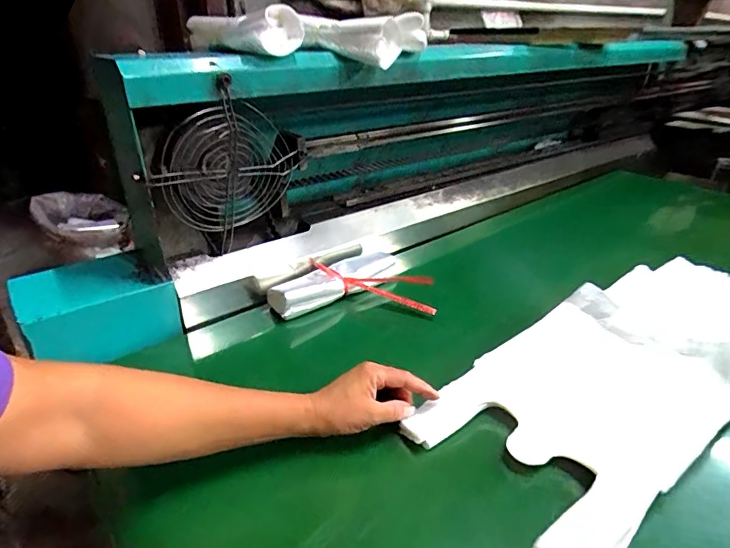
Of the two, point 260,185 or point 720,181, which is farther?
point 720,181

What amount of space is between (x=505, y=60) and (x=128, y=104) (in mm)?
640

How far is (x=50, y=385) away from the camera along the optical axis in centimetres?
33.2

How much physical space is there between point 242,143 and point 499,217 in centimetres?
60.5

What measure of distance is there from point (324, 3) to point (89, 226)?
119.1 centimetres

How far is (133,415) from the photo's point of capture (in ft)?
1.20

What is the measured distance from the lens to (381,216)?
792 mm

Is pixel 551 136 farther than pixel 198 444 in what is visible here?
Yes

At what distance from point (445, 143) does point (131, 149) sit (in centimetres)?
57.3

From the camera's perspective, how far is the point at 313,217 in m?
0.77

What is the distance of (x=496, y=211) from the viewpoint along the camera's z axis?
97.9 cm

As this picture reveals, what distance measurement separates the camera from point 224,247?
648 mm

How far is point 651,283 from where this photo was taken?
2.035 feet

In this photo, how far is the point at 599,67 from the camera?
100.9 cm

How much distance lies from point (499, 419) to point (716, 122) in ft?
3.84

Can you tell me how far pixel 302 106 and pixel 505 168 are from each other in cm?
54.4

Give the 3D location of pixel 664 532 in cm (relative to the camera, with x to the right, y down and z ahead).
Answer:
(24.6, 21.2, 38.0)

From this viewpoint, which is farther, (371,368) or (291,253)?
(291,253)

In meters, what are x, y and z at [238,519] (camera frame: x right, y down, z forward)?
(-0.110, 0.212, 0.401)

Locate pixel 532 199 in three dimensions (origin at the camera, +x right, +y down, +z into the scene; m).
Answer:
(0.376, -0.168, 1.041)

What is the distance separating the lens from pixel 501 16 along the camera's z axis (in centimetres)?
204.3

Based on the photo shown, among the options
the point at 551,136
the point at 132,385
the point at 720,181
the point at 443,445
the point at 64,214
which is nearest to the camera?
the point at 132,385

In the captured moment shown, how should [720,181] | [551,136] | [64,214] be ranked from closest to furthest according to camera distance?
[551,136] → [720,181] → [64,214]
